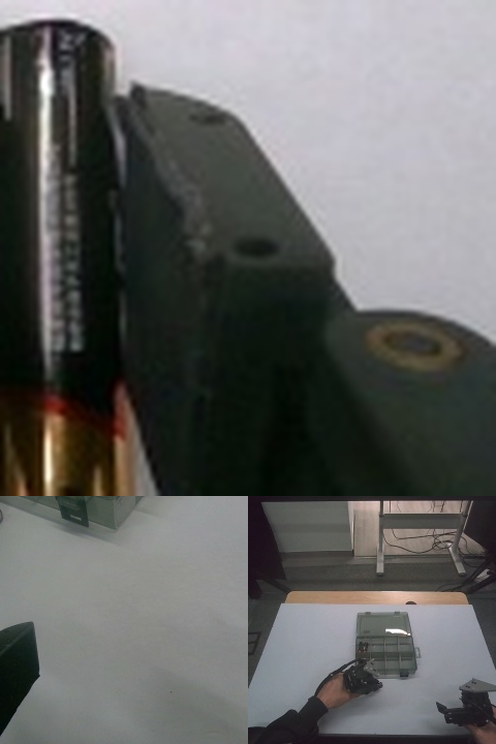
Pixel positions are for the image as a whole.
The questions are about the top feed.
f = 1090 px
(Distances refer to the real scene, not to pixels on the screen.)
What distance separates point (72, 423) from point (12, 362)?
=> about 0.7 centimetres
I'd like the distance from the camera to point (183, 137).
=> about 9.3 centimetres
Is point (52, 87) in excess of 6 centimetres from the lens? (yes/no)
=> yes
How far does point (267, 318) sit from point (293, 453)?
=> about 1.1 centimetres
